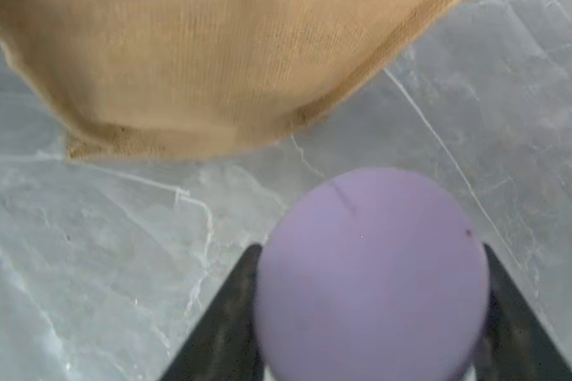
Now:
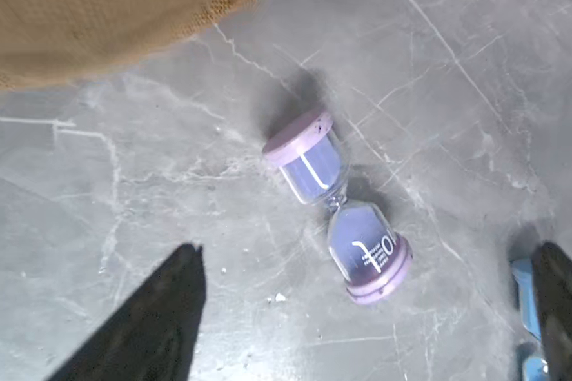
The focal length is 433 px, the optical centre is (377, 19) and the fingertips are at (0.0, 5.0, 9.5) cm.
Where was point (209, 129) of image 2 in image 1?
[276, 214]
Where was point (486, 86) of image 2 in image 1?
[498, 219]
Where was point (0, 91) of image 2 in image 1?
[150, 160]
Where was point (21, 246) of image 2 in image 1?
[139, 279]
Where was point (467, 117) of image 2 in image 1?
[480, 243]
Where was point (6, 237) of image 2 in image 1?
[131, 269]
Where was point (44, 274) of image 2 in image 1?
[148, 305]
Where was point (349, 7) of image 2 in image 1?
[388, 136]
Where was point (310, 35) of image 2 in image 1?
[357, 153]
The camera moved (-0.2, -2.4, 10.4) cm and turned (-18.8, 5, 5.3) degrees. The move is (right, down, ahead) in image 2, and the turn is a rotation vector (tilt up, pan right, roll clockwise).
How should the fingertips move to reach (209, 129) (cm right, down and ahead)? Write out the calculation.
Same point in image 1: (276, 214)
Lens distortion: small, but non-square pixels can throw off triangulation
Depth by eye: about 25.2 cm
Right of the camera: about -9.8 cm
Down from the camera: about 6.0 cm
From the fingertips = (right, down, depth) - fingertips = (-9.8, 6.0, 25.2) - (0.0, 5.0, 9.5) = (-9.8, 1.0, 15.7) cm
Would the fingertips close on that exact spot? no
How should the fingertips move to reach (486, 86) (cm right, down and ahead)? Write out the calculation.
Same point in image 1: (498, 219)
Lens distortion: small, but non-square pixels can throw off triangulation
Depth by eye: about 34.5 cm
Right of the camera: about 8.7 cm
Down from the camera: about 5.0 cm
From the fingertips = (right, down, depth) - fingertips = (8.7, 5.0, 34.5) - (0.0, 5.0, 9.5) = (8.7, 0.0, 25.0) cm
Would the fingertips close on that exact spot? no
